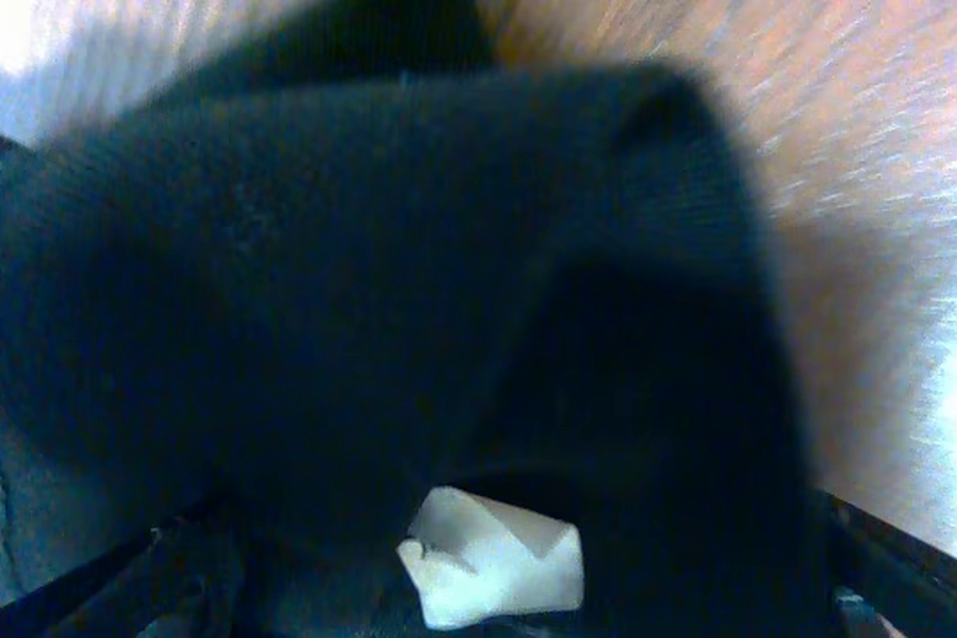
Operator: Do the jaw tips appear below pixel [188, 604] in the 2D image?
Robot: Nope.
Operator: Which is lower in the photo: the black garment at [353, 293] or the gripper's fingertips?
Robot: The gripper's fingertips.
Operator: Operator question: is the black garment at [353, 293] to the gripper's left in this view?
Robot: Yep
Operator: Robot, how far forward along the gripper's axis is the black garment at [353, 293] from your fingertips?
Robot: Roughly 0.4 in.
